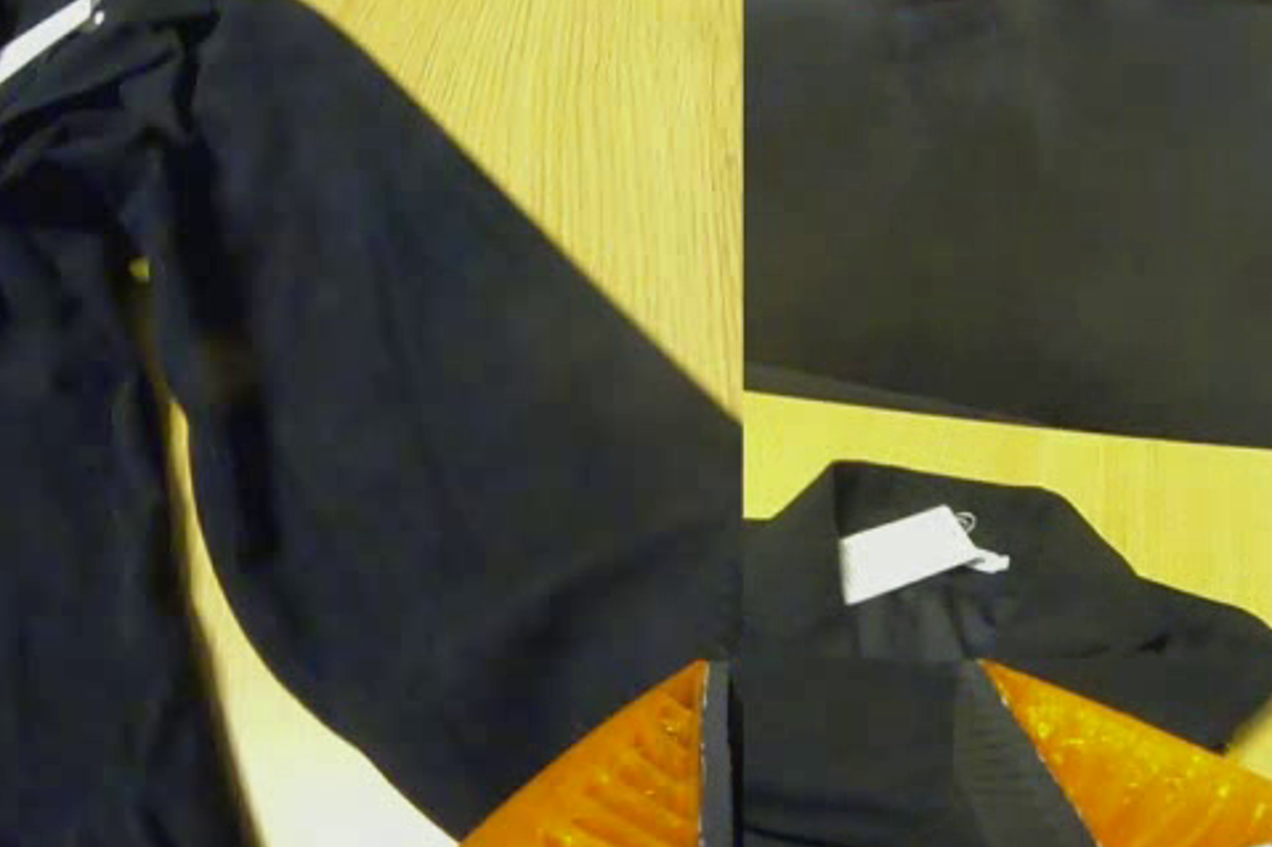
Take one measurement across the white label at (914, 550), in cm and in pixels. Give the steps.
Physical span ~ 7.5 cm
Endpoints: (841, 567), (970, 538)
Span in pixels = sqrt((970 - 841)**2 + (567 - 538)**2) = 132 px
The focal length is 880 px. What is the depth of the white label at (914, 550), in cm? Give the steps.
Depth = focal length * physical span / span in pixels = 880 * 7.5 / 132 = 50.0 cm
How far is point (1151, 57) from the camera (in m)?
0.48
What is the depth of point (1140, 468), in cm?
49.8
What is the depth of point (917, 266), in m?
0.60
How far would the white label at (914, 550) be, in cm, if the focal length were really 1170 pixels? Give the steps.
Depth = focal length * physical span / span in pixels = 1170 * 7.5 / 132 = 66.5 cm
